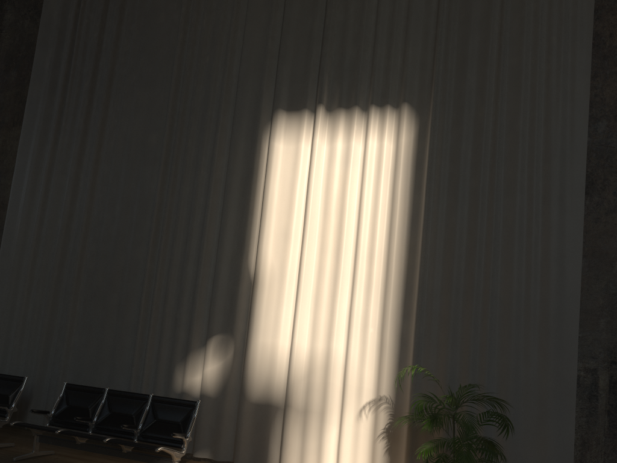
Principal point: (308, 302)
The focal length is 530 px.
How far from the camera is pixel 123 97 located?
744 cm

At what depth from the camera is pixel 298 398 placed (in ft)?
20.1

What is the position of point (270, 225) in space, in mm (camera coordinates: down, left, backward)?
(-946, 468, -6481)

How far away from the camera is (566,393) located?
208 inches

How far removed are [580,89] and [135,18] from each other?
19.6 ft

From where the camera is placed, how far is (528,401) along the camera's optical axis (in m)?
5.37

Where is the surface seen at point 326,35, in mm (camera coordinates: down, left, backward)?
(-3290, -226, -6523)

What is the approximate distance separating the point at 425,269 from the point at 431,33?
2.81 metres

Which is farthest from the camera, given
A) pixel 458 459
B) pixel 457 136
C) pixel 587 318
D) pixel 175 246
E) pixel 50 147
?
pixel 50 147

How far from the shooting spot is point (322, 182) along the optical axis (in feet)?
21.0

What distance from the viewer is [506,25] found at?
591 centimetres

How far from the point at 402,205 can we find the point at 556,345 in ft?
7.23

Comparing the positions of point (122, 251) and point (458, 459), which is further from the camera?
point (122, 251)

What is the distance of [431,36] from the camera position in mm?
6186

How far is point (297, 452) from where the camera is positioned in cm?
607

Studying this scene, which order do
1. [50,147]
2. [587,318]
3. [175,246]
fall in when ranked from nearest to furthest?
1. [587,318]
2. [175,246]
3. [50,147]

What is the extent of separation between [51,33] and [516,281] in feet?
25.1

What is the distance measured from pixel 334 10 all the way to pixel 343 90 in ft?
3.49

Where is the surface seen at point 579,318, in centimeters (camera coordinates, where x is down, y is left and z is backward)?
(15, -273, -533)

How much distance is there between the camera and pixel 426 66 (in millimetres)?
6159

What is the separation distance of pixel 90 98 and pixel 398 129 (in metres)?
4.56

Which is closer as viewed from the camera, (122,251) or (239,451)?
(239,451)
